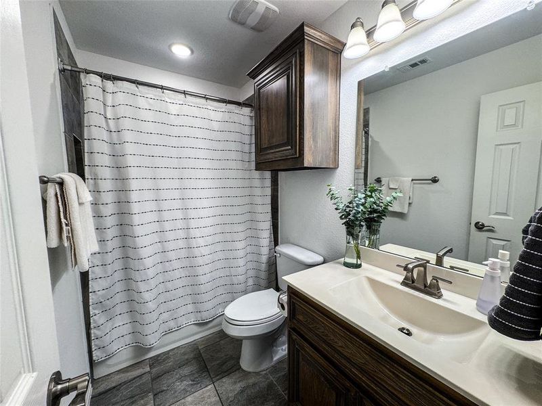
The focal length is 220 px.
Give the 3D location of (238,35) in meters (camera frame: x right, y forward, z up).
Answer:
(-0.22, 1.50, 1.16)

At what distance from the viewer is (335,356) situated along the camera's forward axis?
33.6 inches

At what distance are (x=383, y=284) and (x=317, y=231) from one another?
2.07ft

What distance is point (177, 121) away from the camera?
5.21 feet

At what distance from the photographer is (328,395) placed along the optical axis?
89 centimetres

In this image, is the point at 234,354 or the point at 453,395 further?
the point at 234,354

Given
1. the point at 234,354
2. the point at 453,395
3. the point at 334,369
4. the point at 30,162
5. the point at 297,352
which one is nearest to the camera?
the point at 30,162

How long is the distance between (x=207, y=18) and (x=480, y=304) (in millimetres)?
1970

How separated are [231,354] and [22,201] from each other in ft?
5.72

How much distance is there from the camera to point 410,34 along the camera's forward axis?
1.03 m

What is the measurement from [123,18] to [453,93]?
1.87 meters

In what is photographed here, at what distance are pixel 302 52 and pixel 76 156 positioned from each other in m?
1.61

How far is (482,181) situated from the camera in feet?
2.83

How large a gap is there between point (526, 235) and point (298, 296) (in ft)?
2.62

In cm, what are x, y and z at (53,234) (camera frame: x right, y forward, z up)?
(-85, 85, -12)

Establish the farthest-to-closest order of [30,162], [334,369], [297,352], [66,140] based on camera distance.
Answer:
[66,140]
[297,352]
[334,369]
[30,162]

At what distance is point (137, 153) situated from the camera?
4.78ft

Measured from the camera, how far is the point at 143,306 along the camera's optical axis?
59.9 inches

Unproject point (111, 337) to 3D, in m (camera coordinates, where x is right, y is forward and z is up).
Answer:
(-1.09, 1.48, -0.92)

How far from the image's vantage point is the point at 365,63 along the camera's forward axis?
4.01ft

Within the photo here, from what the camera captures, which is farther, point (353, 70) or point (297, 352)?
point (353, 70)

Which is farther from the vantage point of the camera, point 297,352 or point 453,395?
point 297,352

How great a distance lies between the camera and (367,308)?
99cm
